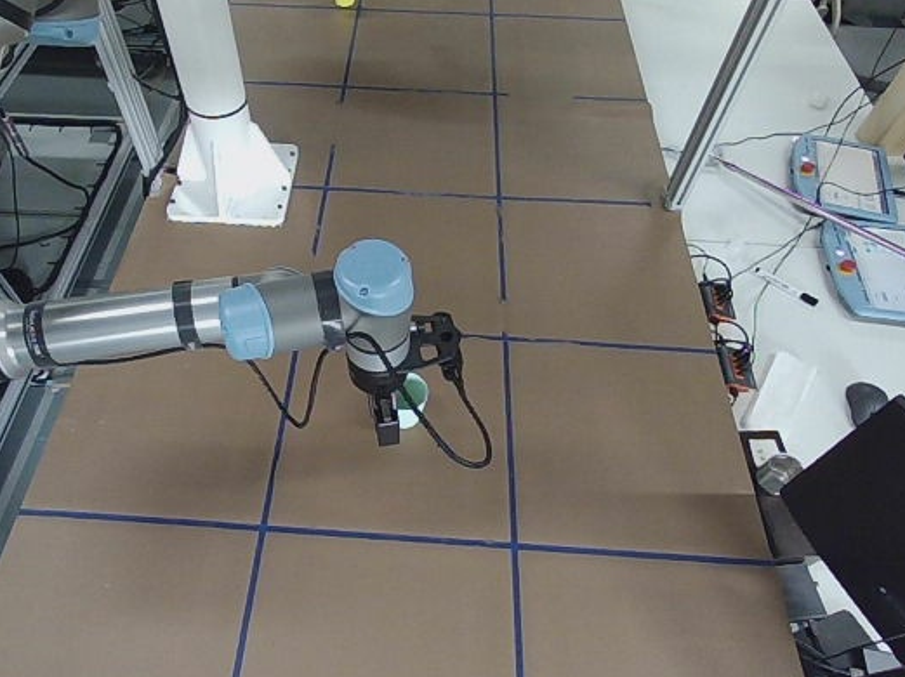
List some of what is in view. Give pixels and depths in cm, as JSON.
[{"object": "white mounting column", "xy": [224, 169], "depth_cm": 135.9}, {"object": "aluminium frame post", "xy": [742, 72], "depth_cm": 115.2}, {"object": "steel tumbler cup", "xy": [775, 473], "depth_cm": 108.4}, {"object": "black laptop", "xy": [872, 504], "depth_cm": 82.6}, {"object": "dark computer mouse", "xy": [862, 398], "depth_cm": 125.0}]
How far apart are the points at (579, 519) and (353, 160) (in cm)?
96.9
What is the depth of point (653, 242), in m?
1.390
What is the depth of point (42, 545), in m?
1.006
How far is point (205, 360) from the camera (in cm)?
120.7
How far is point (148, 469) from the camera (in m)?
1.080
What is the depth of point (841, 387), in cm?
128.8
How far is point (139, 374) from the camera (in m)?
1.189
